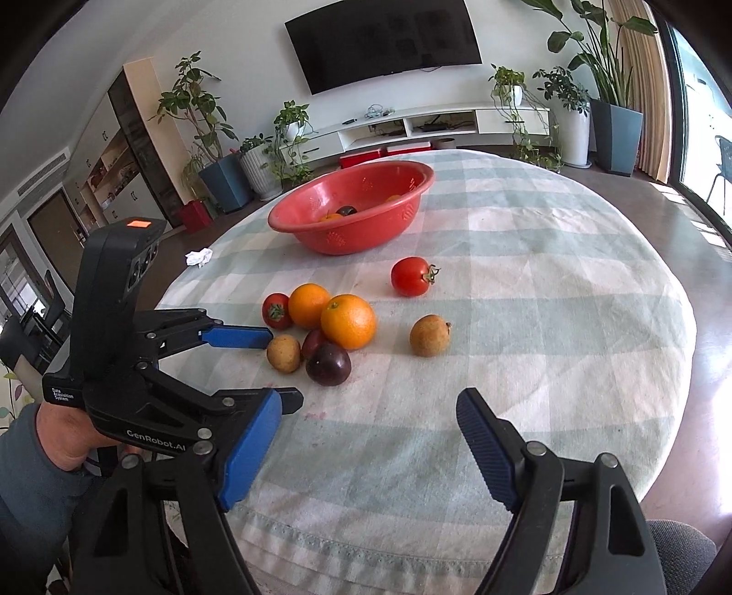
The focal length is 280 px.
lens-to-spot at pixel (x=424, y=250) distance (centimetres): 26.5
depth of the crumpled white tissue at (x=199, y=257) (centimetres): 40.0
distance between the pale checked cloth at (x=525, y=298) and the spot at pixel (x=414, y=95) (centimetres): 224.6
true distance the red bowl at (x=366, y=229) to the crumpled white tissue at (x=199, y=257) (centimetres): 31.7
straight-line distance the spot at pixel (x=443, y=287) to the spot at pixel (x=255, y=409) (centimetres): 17.9
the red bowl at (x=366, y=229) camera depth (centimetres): 25.1
